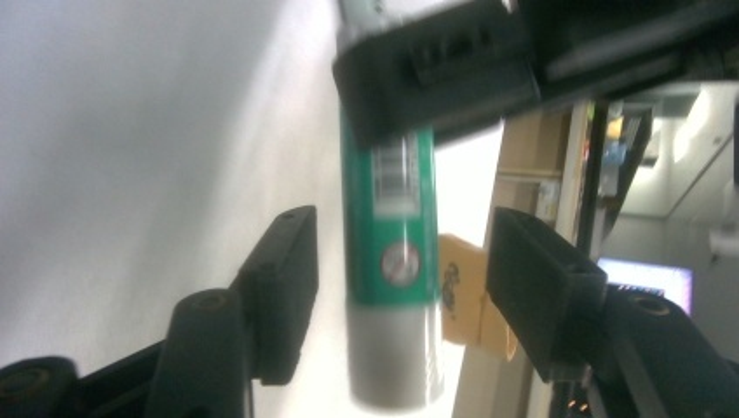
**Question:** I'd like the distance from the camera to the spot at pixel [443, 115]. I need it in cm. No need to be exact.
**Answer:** 8

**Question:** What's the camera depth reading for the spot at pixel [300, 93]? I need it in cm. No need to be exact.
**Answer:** 16

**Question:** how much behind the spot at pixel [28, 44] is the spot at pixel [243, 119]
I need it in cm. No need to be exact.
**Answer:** 5

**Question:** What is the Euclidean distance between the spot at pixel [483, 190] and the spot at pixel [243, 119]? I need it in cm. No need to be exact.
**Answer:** 38

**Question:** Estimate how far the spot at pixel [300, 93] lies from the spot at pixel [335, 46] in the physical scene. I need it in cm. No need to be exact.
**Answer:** 3

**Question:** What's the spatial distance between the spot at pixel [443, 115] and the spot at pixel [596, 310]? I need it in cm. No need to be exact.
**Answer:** 5

